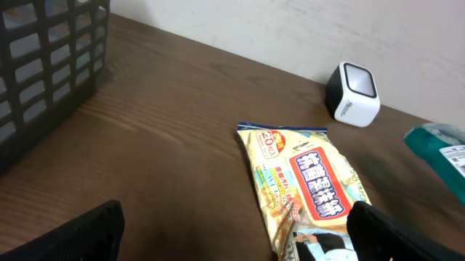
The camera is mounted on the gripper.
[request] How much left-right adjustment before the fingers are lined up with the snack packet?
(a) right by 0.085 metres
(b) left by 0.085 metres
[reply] (a) right by 0.085 metres
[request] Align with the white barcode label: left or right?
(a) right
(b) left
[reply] (a) right
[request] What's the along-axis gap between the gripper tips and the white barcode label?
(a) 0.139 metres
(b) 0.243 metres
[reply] (a) 0.139 metres
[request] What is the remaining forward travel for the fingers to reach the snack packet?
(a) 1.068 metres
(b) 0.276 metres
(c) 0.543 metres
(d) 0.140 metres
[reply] (d) 0.140 metres
